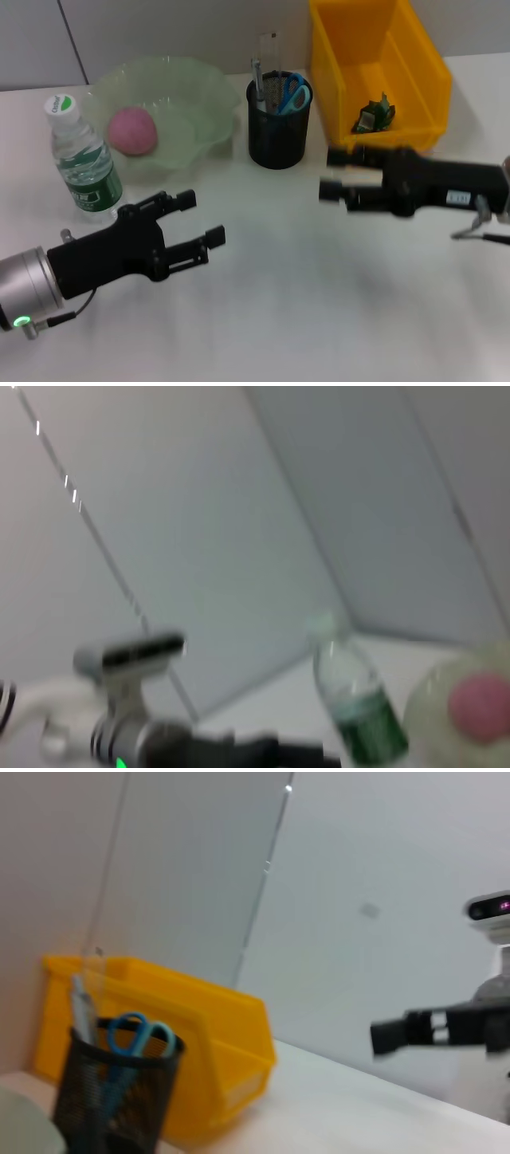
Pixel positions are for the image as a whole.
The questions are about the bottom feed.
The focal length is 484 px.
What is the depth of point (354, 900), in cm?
82.0
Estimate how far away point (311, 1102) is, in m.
0.613
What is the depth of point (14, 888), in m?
0.426
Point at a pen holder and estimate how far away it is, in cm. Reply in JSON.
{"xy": [120, 1098], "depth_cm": 32.2}
